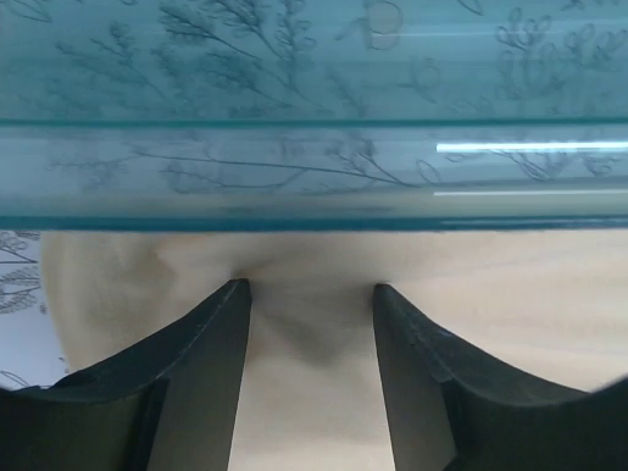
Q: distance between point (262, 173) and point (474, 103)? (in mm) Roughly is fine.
Roughly 64 millimetres.
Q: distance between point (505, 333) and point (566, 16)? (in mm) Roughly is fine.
Roughly 96 millimetres.
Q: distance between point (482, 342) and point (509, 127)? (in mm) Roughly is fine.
Roughly 69 millimetres.
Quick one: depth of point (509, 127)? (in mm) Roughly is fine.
It's roughly 136 millimetres from the lens.
